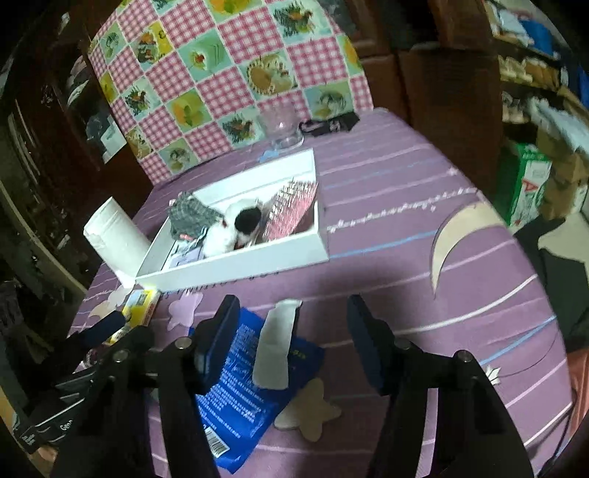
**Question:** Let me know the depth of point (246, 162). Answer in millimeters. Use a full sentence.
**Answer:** The camera is separated from point (246, 162) by 513 mm.

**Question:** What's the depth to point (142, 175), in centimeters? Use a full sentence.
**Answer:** Seen from the camera, point (142, 175) lies at a depth of 69 cm.

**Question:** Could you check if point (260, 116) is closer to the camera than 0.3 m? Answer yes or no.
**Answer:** no

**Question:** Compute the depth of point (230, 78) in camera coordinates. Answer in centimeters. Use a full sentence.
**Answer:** Point (230, 78) appears at a camera distance of 44 cm.

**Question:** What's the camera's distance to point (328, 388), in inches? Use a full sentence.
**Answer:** Point (328, 388) appears at a camera distance of 5 in.

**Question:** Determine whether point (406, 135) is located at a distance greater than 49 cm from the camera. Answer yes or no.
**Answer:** no

